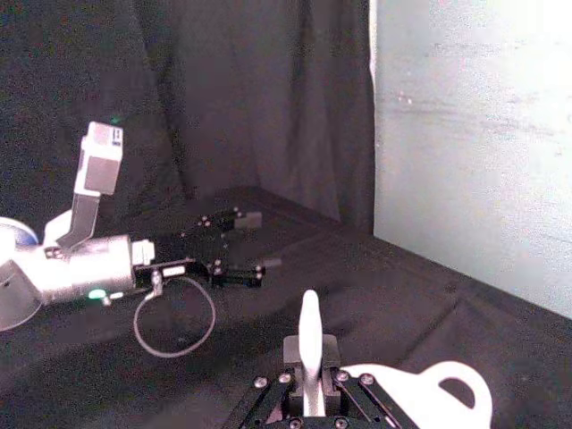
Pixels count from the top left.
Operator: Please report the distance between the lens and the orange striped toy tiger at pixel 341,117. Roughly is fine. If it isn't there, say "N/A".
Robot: N/A
Operator: Where in the image can you see a handle? If it isn't there, say "N/A".
Robot: 310,326
Operator: How far is the point at 450,198 from me, looking through this camera? Roughly is fine.
Robot: 80 cm
